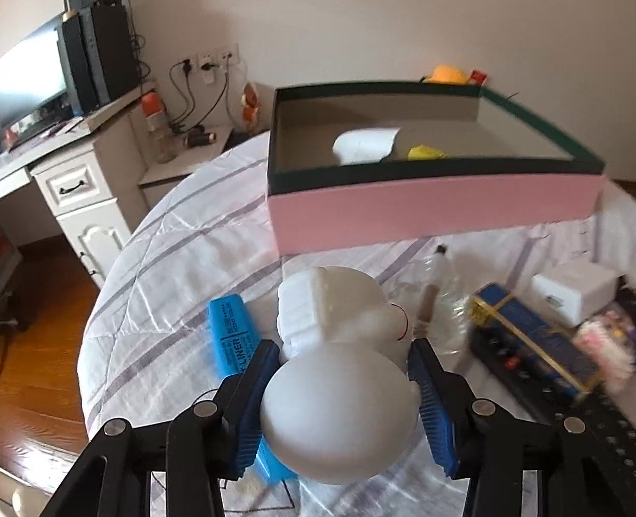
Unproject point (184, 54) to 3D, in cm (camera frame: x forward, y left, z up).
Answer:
(99.3, 54.1, 79.9)

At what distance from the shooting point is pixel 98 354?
6.13 inches

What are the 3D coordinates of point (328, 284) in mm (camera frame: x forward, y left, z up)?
(98, -3, -8)

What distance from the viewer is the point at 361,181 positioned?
180 millimetres

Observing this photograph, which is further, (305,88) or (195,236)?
(305,88)

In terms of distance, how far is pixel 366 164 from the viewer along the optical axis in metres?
0.175

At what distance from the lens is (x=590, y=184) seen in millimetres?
191

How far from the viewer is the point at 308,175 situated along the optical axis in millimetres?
176

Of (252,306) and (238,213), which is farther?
(238,213)

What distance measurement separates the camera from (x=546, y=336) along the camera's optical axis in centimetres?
11.7

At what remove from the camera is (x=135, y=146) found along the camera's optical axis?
93.4 centimetres

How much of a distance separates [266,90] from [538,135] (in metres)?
1.129

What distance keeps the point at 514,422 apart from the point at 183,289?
0.609 feet

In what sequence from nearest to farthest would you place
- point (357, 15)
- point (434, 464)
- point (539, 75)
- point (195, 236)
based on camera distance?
point (434, 464) → point (195, 236) → point (357, 15) → point (539, 75)

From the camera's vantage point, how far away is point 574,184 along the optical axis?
190 millimetres

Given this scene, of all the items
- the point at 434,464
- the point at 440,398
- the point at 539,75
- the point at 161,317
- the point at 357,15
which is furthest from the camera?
the point at 539,75

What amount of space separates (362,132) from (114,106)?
0.952 metres

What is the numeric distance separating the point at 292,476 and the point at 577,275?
0.616 feet

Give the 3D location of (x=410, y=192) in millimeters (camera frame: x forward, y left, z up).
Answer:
(187, -56, 40)

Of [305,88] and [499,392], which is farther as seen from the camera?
[305,88]

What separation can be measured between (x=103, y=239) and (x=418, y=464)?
3.672ft

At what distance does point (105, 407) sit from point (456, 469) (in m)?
0.167

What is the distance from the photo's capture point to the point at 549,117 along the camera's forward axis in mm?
1253
